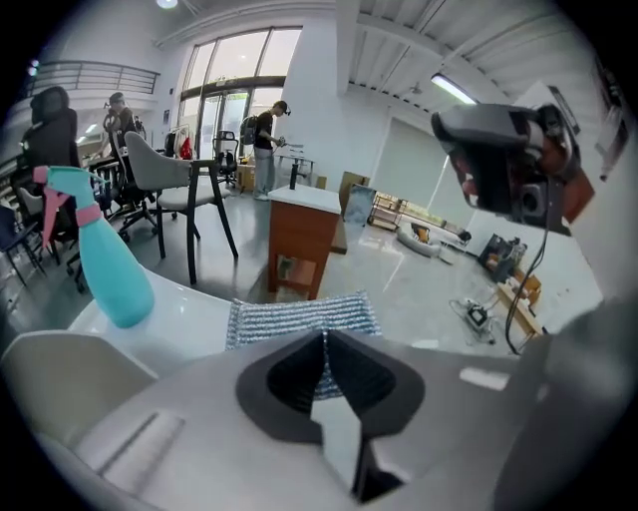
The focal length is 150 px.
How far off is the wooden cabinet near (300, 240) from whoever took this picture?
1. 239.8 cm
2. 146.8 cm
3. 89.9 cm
3
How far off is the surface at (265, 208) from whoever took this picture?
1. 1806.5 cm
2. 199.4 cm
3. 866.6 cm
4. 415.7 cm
2
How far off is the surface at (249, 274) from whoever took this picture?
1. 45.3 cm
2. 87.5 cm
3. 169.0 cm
2
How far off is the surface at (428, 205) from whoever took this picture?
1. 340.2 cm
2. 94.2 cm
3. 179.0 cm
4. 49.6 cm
1
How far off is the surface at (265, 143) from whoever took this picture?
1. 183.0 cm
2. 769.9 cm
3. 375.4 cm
1
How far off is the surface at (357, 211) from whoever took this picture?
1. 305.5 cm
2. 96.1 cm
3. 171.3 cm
1
